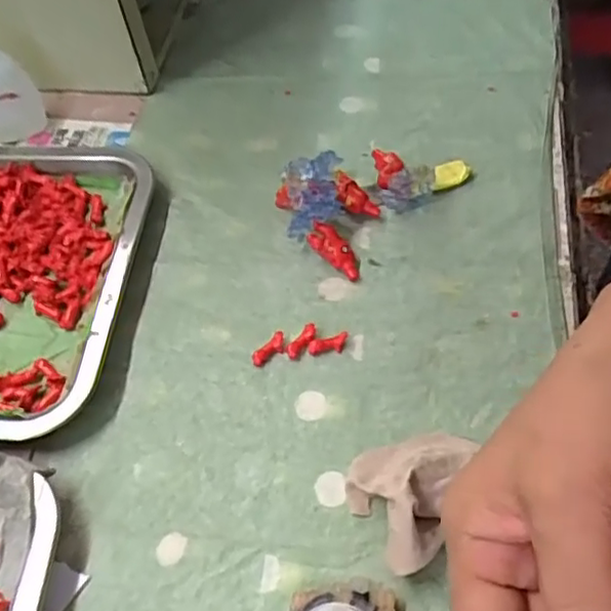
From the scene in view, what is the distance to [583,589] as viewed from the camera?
18.5 centimetres

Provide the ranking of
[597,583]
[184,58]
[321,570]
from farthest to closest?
[184,58], [321,570], [597,583]

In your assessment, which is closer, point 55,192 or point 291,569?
point 291,569

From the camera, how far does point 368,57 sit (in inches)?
19.06

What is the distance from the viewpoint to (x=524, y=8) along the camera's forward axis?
0.496 metres

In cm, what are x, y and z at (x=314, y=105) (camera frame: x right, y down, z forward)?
(0.6, -14.7, 47.6)

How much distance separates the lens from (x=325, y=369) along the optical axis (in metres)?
0.362

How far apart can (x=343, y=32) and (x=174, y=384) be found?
312 millimetres

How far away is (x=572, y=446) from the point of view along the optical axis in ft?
0.639

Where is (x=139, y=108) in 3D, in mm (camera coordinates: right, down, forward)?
(-125, -149, 490)

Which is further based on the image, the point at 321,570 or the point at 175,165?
the point at 175,165

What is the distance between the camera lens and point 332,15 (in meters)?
0.521

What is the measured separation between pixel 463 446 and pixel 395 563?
71 mm

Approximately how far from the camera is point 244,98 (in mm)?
488

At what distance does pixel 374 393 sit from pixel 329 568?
0.093 meters

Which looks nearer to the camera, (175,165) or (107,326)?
(107,326)

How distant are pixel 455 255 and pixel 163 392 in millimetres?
191

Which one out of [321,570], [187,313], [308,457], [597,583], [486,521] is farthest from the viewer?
[187,313]

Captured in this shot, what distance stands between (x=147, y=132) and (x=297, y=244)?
0.490ft

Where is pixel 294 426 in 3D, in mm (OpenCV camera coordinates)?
(-6, 65, 345)

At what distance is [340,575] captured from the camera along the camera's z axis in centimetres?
30.3

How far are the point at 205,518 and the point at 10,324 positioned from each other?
0.573ft

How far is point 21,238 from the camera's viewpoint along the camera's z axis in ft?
1.349
